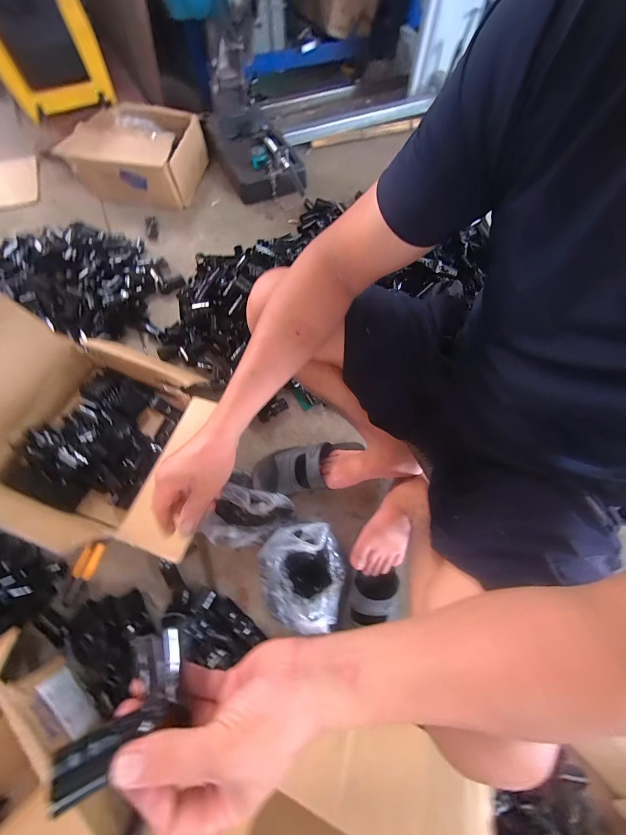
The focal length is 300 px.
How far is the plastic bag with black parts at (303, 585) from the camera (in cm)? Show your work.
Edge pixels: (302, 522), (303, 636)
Actual size ≈ 22.2 cm
Size in pixels = √((303 − 302)² + (636 − 522)²) = 114 px
Distance from the camera = focal length × actual size ÷ size in pixels = 300 × 22.2 ÷ 114 = 58.4 cm
